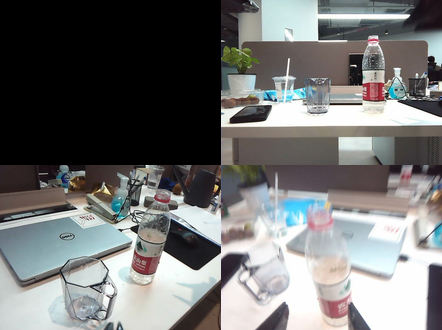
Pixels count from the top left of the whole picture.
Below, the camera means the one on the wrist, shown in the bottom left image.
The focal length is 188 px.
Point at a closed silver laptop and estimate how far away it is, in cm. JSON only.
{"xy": [54, 243], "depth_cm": 50.8}
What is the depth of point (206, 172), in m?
0.919
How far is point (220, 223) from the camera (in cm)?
85.7
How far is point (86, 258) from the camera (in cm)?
35.6
